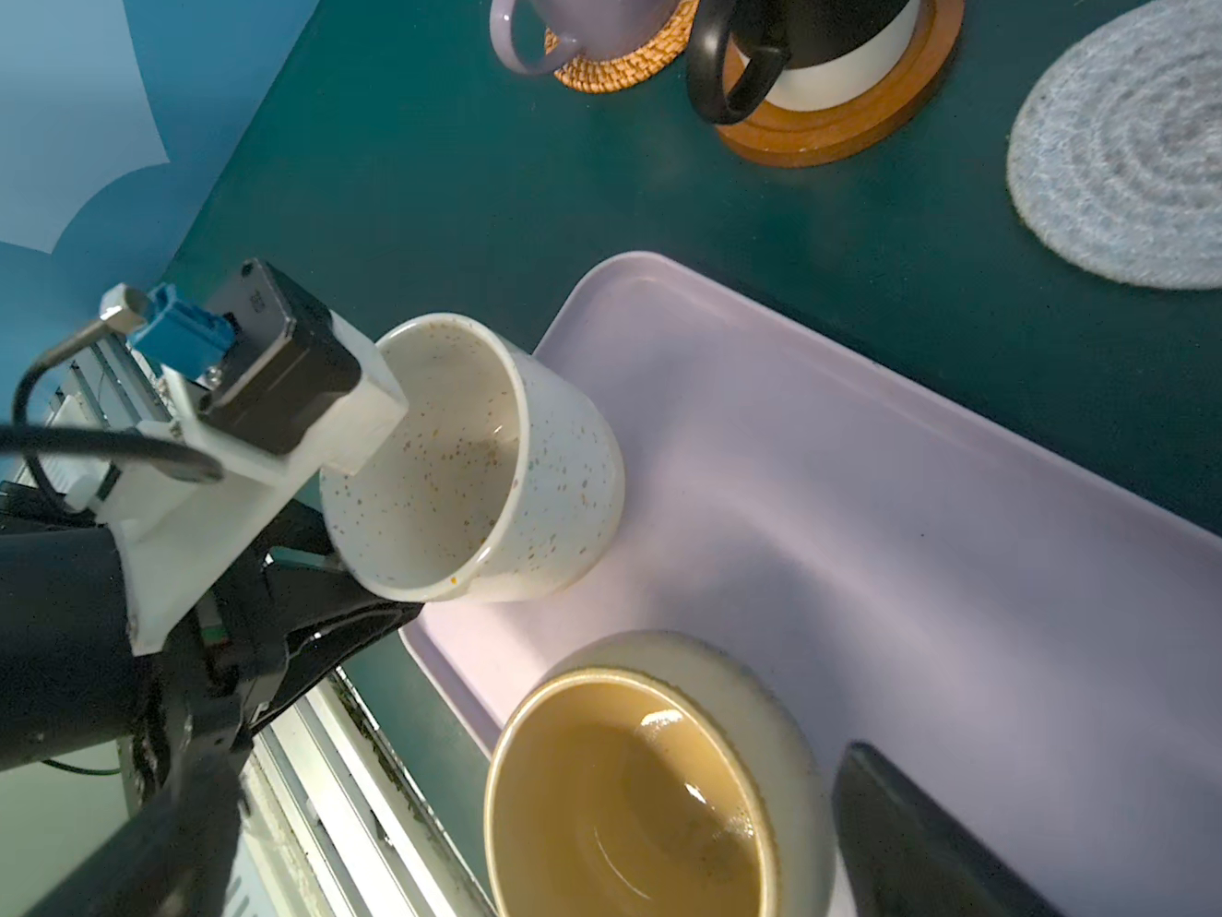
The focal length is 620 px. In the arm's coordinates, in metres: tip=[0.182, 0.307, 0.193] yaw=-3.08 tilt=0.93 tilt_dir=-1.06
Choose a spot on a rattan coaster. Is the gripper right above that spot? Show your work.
Rattan coaster: pixel (587, 74)
Going straight down, the gripper lands at: (679, 731)
Error right in the picture ≈ -0.049 m
Error up in the picture ≈ 0.321 m
Picture right, in the arm's axes = (cos(yaw), sin(yaw)) = (cos(-3.08), sin(-3.08)) = (-0.998, -0.062)
Picture up, in the arm's axes = (-sin(yaw), cos(yaw)) = (0.062, -0.998)
Move = error right × picture right + error up × picture up = -0.049 × (-0.998, -0.062) + 0.321 × (0.062, -0.998) = (0.069, -0.317) m
New position = tip + move = (0.182, 0.307) + (0.069, -0.317) = (0.251, -0.010) m
Length of the move = √(0.069² + (-0.317)²) = 0.324 m
Lined up (within 0.02 m)? 0.324 ≥ 0.02, so no
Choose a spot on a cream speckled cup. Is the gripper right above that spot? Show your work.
Cream speckled cup: pixel (531, 482)
Going straight down, the gripper lands at: (679, 731)
Error right in the picture ≈ -0.036 m
Error up in the picture ≈ 0.067 m
Picture right, in the arm's axes = (cos(yaw), sin(yaw)) = (cos(-3.08), sin(-3.08)) = (-0.998, -0.062)
Picture up, in the arm's axes = (-sin(yaw), cos(yaw)) = (0.062, -0.998)
Move = error right × picture right + error up × picture up = -0.036 × (-0.998, -0.062) + 0.067 × (0.062, -0.998) = (0.040, -0.065) m
New position = tip + move = (0.182, 0.307) + (0.040, -0.065) = (0.222, 0.242) m
Length of the move = √(0.040² + (-0.065)²) = 0.076 m
Lined up (within 0.02 m)? 0.076 ≥ 0.02, so no
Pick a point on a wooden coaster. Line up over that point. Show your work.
Wooden coaster: pixel (789, 139)
Going straight down, the gripper lands at: (679, 731)
Error right in the picture ≈ 0.049 m
Error up in the picture ≈ 0.226 m
Picture right, in the arm's axes = (cos(yaw), sin(yaw)) = (cos(-3.08), sin(-3.08)) = (-0.998, -0.062)
Picture up, in the arm's axes = (-sin(yaw), cos(yaw)) = (0.062, -0.998)
Move = error right × picture right + error up × picture up = 0.049 × (-0.998, -0.062) + 0.226 × (0.062, -0.998) = (-0.035, -0.229) m
New position = tip + move = (0.182, 0.307) + (-0.035, -0.229) = (0.147, 0.078) m
Length of the move = √((-0.035)² + (-0.229)²) = 0.232 m
Lined up to begin with (within 0.02 m)? 0.232 ≥ 0.02, so no
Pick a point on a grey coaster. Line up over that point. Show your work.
Grey coaster: pixel (1208, 132)
Going straight down, the gripper lands at: (679, 731)
Error right in the picture ≈ 0.175 m
Error up in the picture ≈ 0.176 m
Picture right, in the arm's axes = (cos(yaw), sin(yaw)) = (cos(-3.08), sin(-3.08)) = (-0.998, -0.062)
Picture up, in the arm's axes = (-sin(yaw), cos(yaw)) = (0.062, -0.998)
Move = error right × picture right + error up × picture up = 0.175 × (-0.998, -0.062) + 0.176 × (0.062, -0.998) = (-0.164, -0.186) m
New position = tip + move = (0.182, 0.307) + (-0.164, -0.186) = (0.018, 0.121) m
Length of the move = √((-0.164)² + (-0.186)²) = 0.248 m
Lined up to begin with (within 0.02 m)? 0.248 ≥ 0.02, so no
